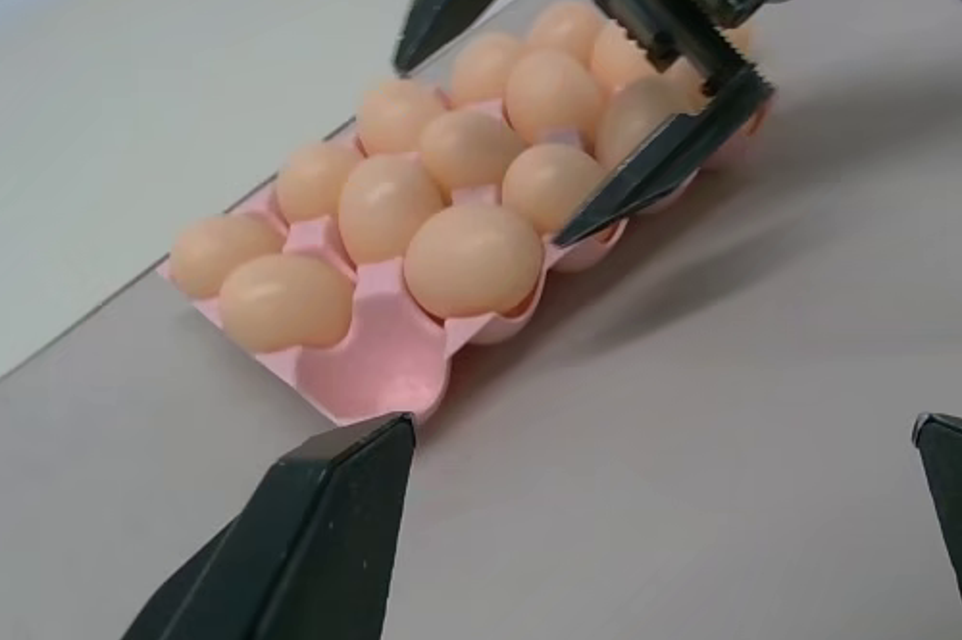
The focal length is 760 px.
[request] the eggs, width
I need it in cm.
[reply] 5.1 cm.
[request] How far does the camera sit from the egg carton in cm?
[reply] 25.8 cm.
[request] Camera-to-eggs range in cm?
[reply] 26.0 cm.
